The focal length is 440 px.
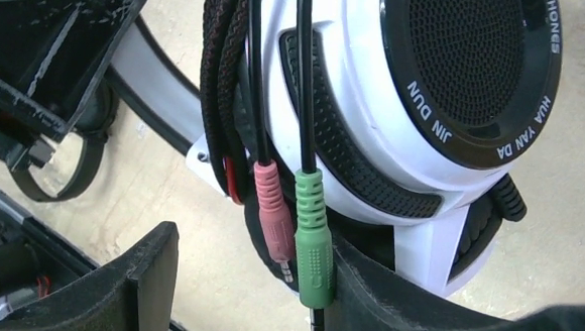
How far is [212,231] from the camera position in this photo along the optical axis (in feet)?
1.416

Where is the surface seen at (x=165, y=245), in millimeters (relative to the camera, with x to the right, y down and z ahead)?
(-36, 23, 120)

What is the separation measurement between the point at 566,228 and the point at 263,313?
0.852 ft

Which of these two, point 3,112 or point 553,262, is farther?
point 553,262

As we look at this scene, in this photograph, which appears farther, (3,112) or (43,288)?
(43,288)

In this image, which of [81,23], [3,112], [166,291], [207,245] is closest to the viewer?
[166,291]

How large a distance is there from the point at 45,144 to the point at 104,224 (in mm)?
344

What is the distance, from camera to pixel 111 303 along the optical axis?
7.6 cm

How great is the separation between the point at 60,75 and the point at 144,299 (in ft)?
0.462

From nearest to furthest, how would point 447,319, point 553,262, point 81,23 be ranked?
point 447,319 → point 81,23 → point 553,262

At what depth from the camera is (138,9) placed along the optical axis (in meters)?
0.213

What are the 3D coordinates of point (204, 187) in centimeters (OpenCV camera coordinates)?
(-8.8, 2.2, 42.8)

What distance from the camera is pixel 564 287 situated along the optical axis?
1.062 feet

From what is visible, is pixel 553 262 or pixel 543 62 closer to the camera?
pixel 543 62

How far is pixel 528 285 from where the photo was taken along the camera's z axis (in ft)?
1.090

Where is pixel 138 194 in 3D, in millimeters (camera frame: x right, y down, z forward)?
(-168, 31, 462)

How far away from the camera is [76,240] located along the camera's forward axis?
0.511 m

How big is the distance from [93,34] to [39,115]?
4.8 centimetres

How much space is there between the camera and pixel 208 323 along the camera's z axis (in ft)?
1.473

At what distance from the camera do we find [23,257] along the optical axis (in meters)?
0.506

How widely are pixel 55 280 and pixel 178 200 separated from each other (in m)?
0.223

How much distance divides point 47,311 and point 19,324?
1.1 centimetres

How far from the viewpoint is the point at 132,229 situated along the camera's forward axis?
0.471 metres
